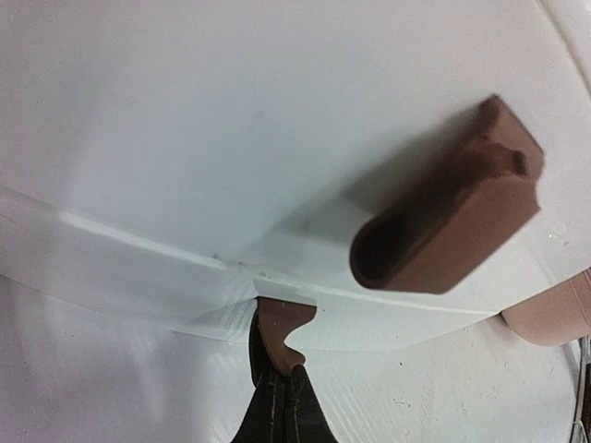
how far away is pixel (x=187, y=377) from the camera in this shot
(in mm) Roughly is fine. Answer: 120mm
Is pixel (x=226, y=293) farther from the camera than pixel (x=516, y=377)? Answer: no
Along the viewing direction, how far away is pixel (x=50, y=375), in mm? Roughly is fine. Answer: 89mm
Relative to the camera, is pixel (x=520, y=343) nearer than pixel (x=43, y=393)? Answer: no
